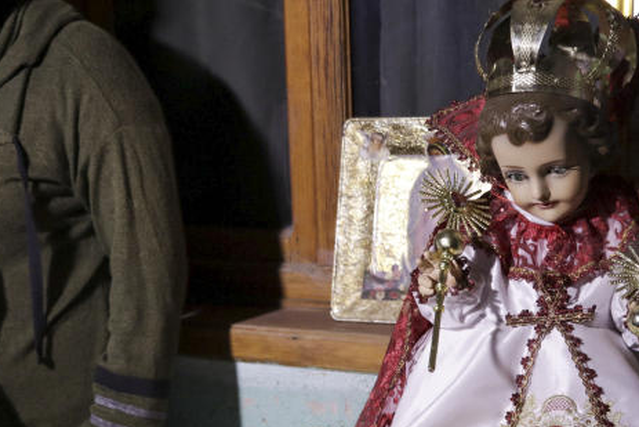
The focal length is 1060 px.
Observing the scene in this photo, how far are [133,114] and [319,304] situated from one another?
0.50 meters

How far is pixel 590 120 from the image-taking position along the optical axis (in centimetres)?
108

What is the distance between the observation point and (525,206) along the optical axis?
115 cm

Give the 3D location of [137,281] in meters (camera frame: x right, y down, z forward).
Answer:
(-0.23, 0.08, 1.31)

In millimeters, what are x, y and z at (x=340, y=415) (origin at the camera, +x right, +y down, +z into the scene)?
(30, 287, 1506)

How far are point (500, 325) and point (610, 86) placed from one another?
0.90 ft

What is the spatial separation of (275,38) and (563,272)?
73 cm

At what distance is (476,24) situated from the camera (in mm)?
1548

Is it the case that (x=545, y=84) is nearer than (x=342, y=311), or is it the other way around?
(x=545, y=84)

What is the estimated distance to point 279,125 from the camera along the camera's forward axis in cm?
172

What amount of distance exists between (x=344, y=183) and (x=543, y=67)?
0.52 metres

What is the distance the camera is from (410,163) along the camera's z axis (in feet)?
4.97

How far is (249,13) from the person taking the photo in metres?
1.71

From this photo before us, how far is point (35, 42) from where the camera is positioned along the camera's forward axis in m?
1.31

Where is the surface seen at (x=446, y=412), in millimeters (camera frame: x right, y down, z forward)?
(134, 211, 1129)

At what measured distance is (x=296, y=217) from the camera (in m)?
1.69

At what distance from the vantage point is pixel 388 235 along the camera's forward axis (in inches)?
59.8

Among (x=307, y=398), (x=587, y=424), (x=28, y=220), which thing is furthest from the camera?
(x=307, y=398)

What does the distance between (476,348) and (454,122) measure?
0.87 ft

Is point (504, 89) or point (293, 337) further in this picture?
point (293, 337)

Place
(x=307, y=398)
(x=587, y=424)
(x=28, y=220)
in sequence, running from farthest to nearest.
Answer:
1. (x=307, y=398)
2. (x=28, y=220)
3. (x=587, y=424)

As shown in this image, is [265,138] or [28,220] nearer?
[28,220]

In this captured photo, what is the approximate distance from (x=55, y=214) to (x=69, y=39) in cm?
22
